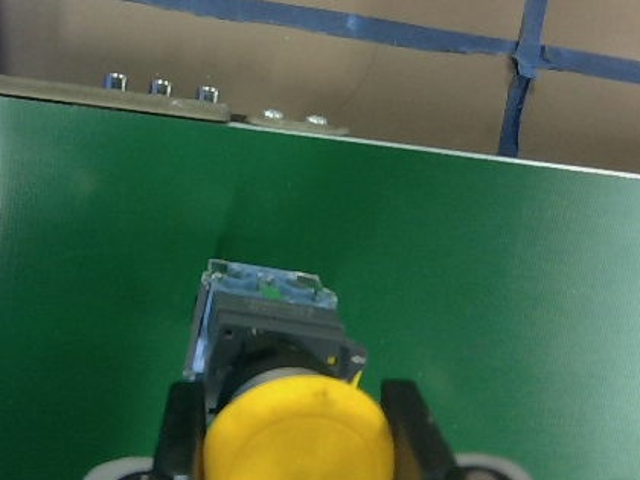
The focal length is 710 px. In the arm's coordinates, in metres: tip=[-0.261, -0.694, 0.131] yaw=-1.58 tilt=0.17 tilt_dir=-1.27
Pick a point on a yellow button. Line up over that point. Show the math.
Yellow button: at (297, 459)
Where the gripper would land: (290, 426)
Gap right in the image ≈ -0.006 m
Gap up in the image ≈ 0.008 m, ignoring height (the point only appears below the landing spot because of the viewpoint)
Image right, in the arm's axes = (cos(yaw), sin(yaw)) = (cos(-1.58), sin(-1.58)) = (-0.009, -1.000)
Image up, in the arm's axes = (-sin(yaw), cos(yaw)) = (1.000, -0.009)
Move = gap right × image right + gap up × image up = -0.006 × (-0.009, -1.000) + 0.008 × (1.000, -0.009) = (0.008, 0.006) m
Goal = tip + move = (-0.261, -0.694) + (0.008, 0.006) = (-0.253, -0.688) m
Length of the move = √(0.008² + 0.006²) = 0.010 m
Lined up before the move (within 0.02 m)? 0.010 < 0.02, so yes
